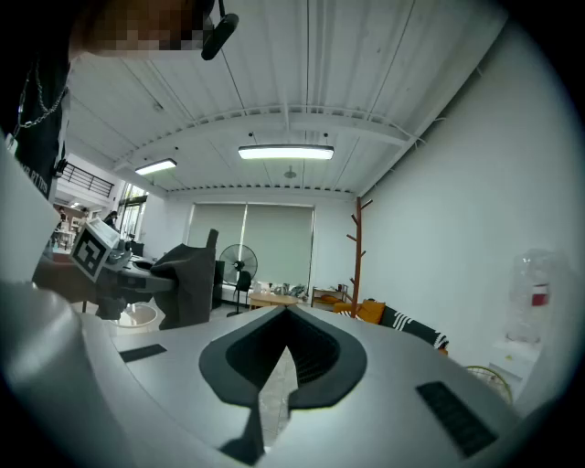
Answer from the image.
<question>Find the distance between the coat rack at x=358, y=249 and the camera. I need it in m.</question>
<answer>0.844</answer>
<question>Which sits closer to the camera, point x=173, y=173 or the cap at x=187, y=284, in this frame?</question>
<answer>cap at x=187, y=284</answer>
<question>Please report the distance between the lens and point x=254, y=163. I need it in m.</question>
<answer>2.319</answer>
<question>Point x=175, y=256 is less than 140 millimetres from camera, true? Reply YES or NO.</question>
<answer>NO</answer>
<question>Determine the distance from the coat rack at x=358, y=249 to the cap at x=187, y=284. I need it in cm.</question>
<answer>88.9</answer>
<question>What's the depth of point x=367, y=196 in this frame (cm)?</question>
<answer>275.8</answer>
